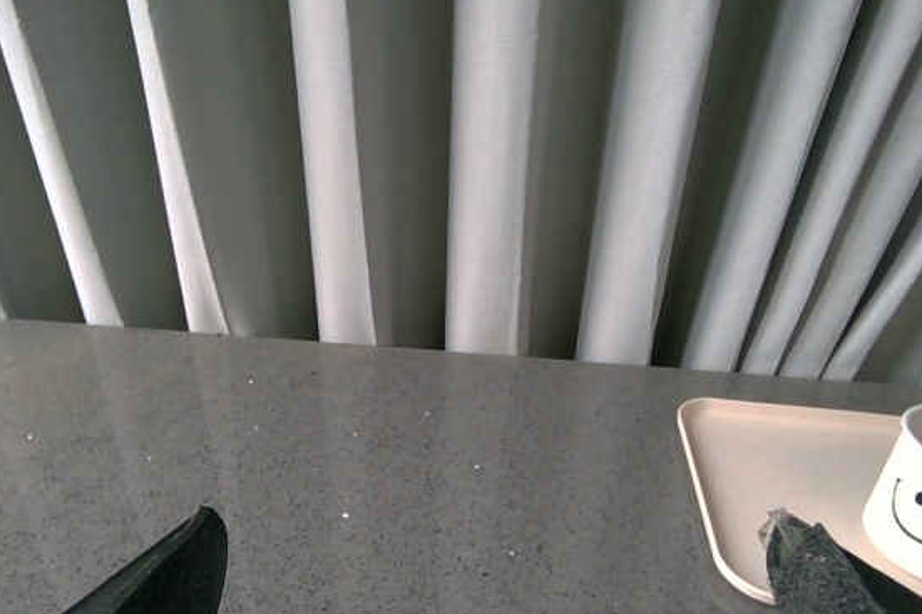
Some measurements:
> How far forward must the end effector still travel before its fingertips draw even with the mug (inches)?
9.4 inches or so.
> From the jaws, how far left or right is the mug (inches)?
My estimate is 11.4 inches to the right.
